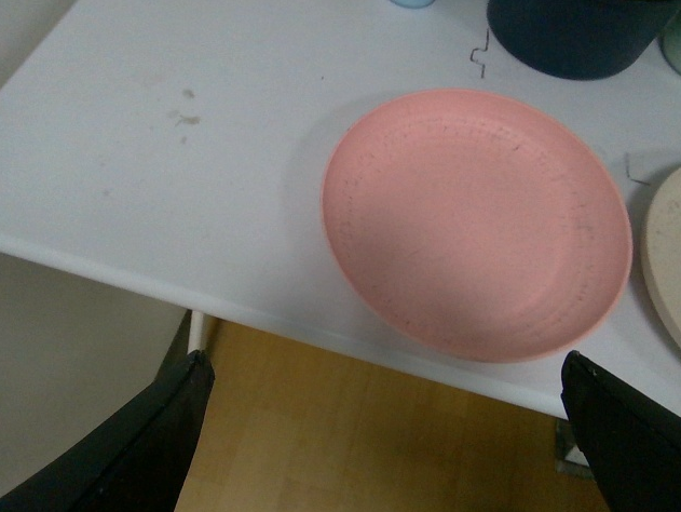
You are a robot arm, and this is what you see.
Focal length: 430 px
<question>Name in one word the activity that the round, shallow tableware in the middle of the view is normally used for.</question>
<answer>Eating</answer>
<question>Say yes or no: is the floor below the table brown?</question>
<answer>Yes, the floor below the table is brown.</answer>
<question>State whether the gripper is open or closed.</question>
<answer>The gripper is open.</answer>
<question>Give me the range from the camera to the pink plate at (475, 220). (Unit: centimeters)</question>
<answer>In camera coordinates, the pink plate at (475, 220) has a depth of 33.8 cm.</answer>
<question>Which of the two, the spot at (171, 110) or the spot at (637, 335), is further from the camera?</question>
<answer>Between the spot at (171, 110) and the spot at (637, 335), the greater distance from the camera belongs to the spot at (171, 110).</answer>
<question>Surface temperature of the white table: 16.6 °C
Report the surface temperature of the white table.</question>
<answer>16.6 °C</answer>
